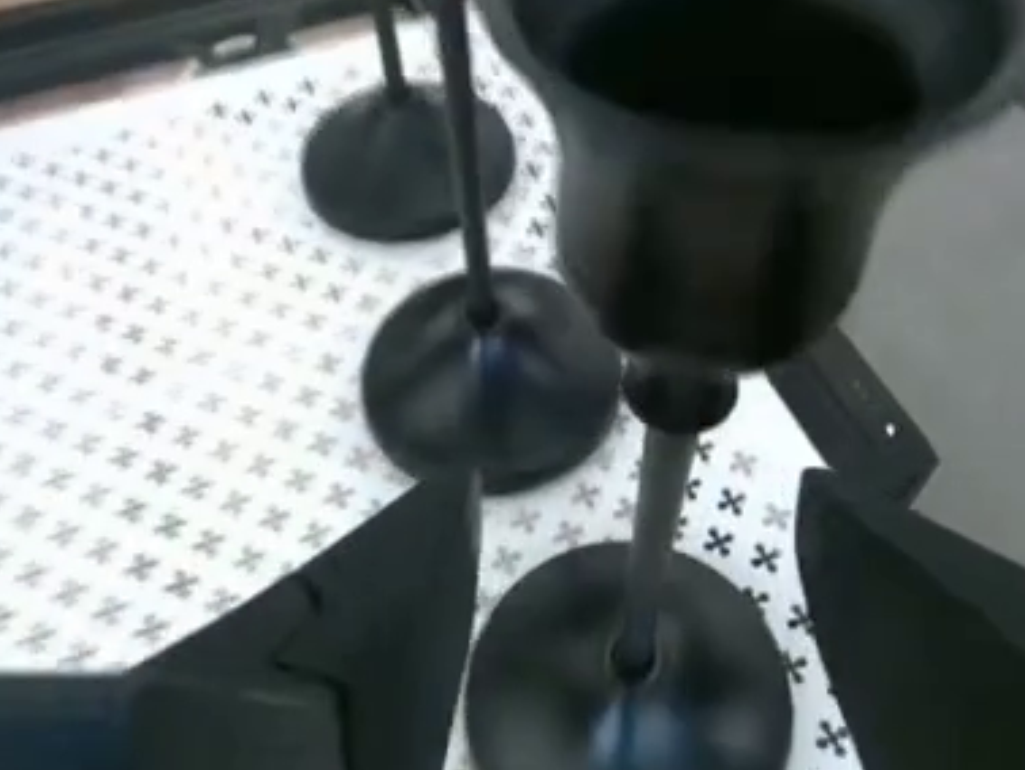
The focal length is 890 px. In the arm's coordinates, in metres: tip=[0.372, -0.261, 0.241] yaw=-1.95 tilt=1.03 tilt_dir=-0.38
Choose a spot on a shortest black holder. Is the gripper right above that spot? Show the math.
Shortest black holder: at (606, 755)
Going straight down, the gripper lands at: (644, 505)
Gap right in the picture ≈ -0.001 m
Gap up in the picture ≈ -0.010 m
Picture right, in the arm's axes = (cos(yaw), sin(yaw)) = (cos(-1.95), sin(-1.95)) = (-0.370, -0.929)
Picture up, in the arm's axes = (-sin(yaw), cos(yaw)) = (0.929, -0.370)
Move = gap right * picture right + gap up * picture up = -0.001 * (-0.370, -0.929) + (-0.010) * (0.929, -0.370) = (-0.009, 0.005) m
Target = tip + move = (0.372, -0.261) + (-0.009, 0.005) = (0.363, -0.256) m
Length of the move = sqrt((-0.009)^2 + 0.005^2) = 0.010 m
Lined up (within 0.02 m)? 0.010 < 0.02, so yes
